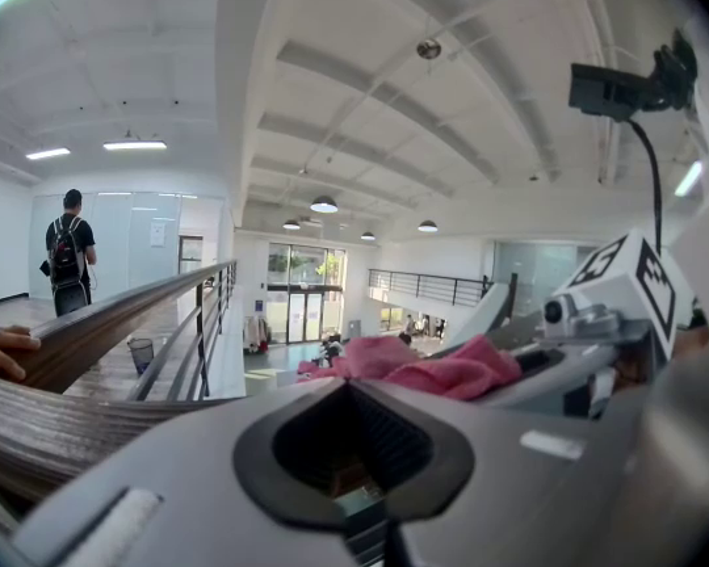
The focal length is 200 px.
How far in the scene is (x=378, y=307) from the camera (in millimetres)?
9007

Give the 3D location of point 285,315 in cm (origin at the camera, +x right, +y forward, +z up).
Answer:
(-275.8, 755.7, -130.4)

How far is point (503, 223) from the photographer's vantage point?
4464 millimetres

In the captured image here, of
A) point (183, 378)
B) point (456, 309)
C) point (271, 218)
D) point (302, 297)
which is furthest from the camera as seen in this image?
point (302, 297)

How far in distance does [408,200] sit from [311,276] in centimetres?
465.5

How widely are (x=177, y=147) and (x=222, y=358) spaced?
14.459ft

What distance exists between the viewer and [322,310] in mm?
8241

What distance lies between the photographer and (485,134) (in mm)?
2796

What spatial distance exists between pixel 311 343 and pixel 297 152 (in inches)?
285.36

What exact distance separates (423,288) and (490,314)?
3112mm

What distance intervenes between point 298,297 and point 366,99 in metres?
6.81

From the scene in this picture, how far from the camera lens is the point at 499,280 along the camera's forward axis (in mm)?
5837

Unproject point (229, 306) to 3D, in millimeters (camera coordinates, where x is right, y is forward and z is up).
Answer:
(-2418, 3378, -457)

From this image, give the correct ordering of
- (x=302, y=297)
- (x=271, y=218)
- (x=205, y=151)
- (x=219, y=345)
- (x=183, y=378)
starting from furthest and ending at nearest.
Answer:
(x=302, y=297)
(x=271, y=218)
(x=205, y=151)
(x=219, y=345)
(x=183, y=378)

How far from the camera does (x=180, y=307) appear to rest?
3093mm

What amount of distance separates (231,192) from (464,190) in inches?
238.72

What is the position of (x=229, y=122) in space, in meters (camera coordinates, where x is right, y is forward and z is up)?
(-0.922, 1.051, 1.211)

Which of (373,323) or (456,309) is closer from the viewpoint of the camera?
(456,309)

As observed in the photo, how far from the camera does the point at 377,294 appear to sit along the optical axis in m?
8.23

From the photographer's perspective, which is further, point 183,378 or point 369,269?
point 369,269

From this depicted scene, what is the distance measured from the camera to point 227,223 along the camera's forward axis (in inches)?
162.70

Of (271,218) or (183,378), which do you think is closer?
(183,378)

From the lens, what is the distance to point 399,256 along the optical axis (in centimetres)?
758.4
